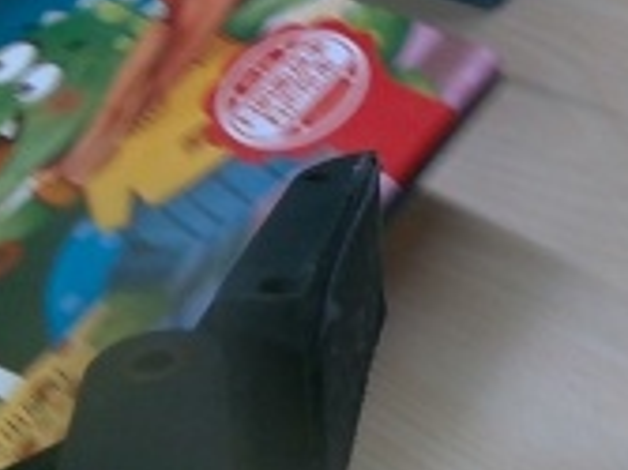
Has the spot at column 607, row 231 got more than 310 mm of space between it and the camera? no
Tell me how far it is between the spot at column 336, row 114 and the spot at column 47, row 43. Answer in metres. around 0.082 m
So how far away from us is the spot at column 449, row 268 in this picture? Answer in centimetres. around 18.6 cm
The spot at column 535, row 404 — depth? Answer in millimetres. around 162 mm
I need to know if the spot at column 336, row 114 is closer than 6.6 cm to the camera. no
